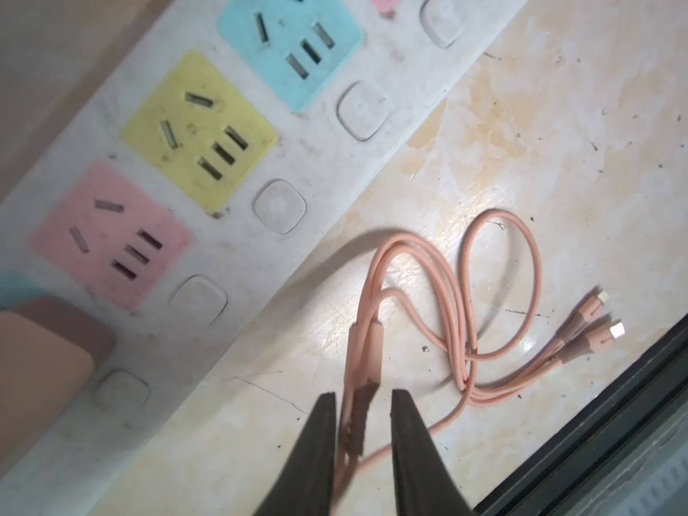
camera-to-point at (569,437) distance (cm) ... 19.5
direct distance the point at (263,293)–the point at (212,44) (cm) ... 7.6
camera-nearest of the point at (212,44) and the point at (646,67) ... point at (212,44)
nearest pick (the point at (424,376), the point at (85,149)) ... point at (85,149)
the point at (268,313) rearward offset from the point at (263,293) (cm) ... 3.4
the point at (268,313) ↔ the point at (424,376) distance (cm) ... 9.4
